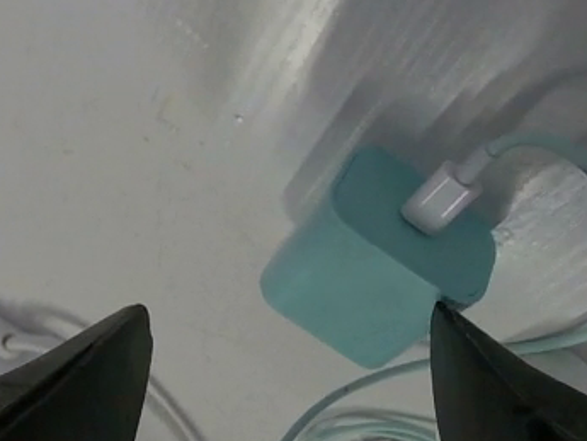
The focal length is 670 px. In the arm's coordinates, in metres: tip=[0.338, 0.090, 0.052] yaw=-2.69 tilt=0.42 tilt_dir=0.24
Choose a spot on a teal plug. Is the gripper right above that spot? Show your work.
Teal plug: at (356, 278)
Spot straight below the gripper: (309, 287)
Error right in the picture ≈ 0.010 m
Error up in the picture ≈ 0.007 m
Picture right, in the arm's axes = (cos(yaw), sin(yaw)) = (cos(-2.69), sin(-2.69)) = (-0.900, -0.436)
Picture up, in the arm's axes = (-sin(yaw), cos(yaw)) = (0.436, -0.900)
Move = error right × picture right + error up × picture up = 0.010 × (-0.900, -0.436) + 0.007 × (0.436, -0.900) = (-0.006, -0.011) m
Target = tip + move = (0.338, 0.090) + (-0.006, -0.011) = (0.332, 0.079) m
Length of the move = √((-0.006)² + (-0.011)²) = 0.013 m
Lined up (within 0.02 m)? 0.013 < 0.02, so yes
